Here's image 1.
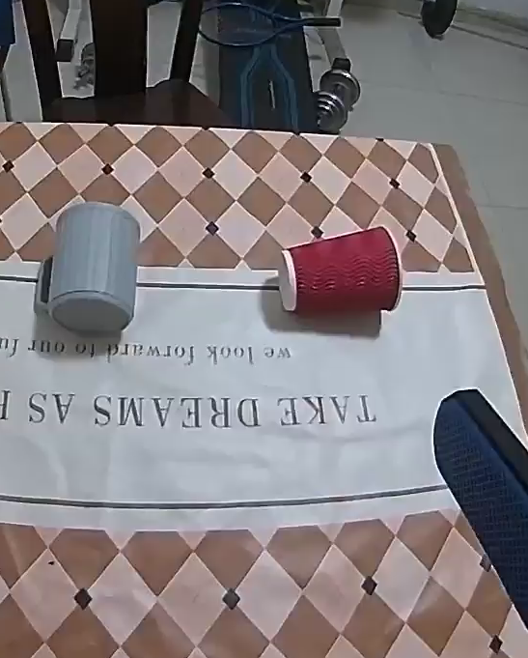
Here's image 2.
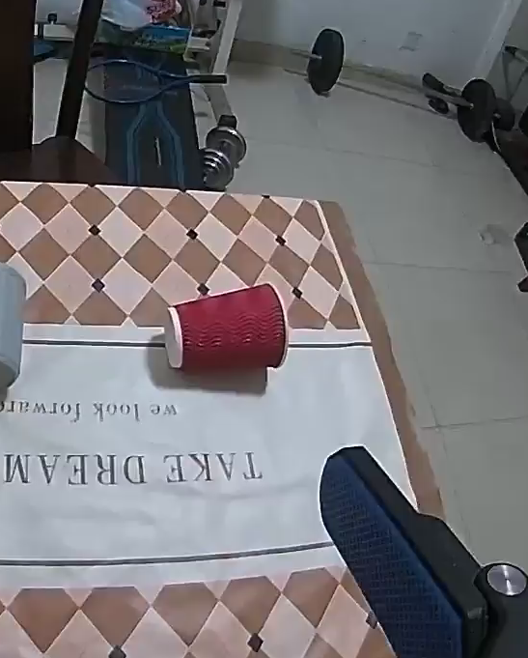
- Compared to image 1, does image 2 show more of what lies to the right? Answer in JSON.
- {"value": "yes"}
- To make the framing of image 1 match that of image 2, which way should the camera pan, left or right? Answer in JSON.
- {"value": "right"}
